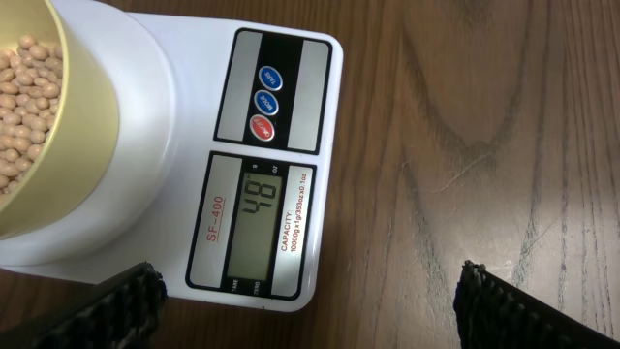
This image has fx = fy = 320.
- The pale yellow bowl at <61, 179>: offset from the fingertips, in the hand frame? Report lengths in inches.
- left 3.6 inches, up 0.8 inches, forward 1.2 inches
- Is the display at <259, 199> located at the right of the gripper, in this picture? (Y/N)
- N
- How much more must the gripper move forward for its fingers to be level with the white scale at <203, 206>? Report lengths in inches.
- roughly 2.5 inches
- Would a move to the left bring the gripper in line with the white scale at <203, 206>? (Y/N)
- Y
- Robot, how far forward along the gripper's pointing direction is the display at <259, 199> from your fingertips? Report lengths in inches.
- roughly 2.7 inches
